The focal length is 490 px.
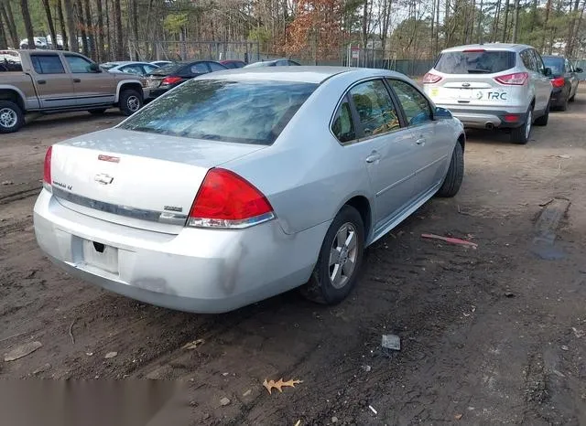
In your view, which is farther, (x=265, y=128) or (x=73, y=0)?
(x=73, y=0)

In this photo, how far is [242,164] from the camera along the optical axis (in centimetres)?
268

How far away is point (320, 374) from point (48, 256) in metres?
1.88

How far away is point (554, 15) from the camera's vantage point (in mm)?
45906

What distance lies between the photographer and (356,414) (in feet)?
8.20

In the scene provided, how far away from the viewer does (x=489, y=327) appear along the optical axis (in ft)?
10.8

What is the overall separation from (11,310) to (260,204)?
2.11m

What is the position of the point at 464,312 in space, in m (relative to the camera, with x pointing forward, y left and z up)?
(3.49, -1.22, -0.70)

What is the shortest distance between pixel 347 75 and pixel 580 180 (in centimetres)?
499

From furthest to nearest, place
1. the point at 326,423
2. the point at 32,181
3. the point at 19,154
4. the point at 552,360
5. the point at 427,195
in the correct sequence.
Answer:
1. the point at 19,154
2. the point at 32,181
3. the point at 427,195
4. the point at 552,360
5. the point at 326,423

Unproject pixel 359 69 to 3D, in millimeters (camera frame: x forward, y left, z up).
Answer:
(4164, -560, 1217)

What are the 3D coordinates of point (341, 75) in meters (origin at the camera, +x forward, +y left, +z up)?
(3.80, -0.38, 1.06)

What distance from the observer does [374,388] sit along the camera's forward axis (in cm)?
268

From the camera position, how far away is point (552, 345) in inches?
122

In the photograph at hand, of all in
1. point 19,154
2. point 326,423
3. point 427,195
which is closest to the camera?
point 326,423

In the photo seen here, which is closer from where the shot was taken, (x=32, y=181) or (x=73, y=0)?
(x=32, y=181)

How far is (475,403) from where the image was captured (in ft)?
8.48

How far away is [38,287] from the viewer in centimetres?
379

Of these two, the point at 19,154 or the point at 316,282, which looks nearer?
the point at 316,282

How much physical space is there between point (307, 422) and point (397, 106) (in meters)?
2.87

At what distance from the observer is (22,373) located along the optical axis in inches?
110

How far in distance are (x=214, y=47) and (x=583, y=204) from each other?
32.3 metres

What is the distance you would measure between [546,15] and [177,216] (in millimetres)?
52915
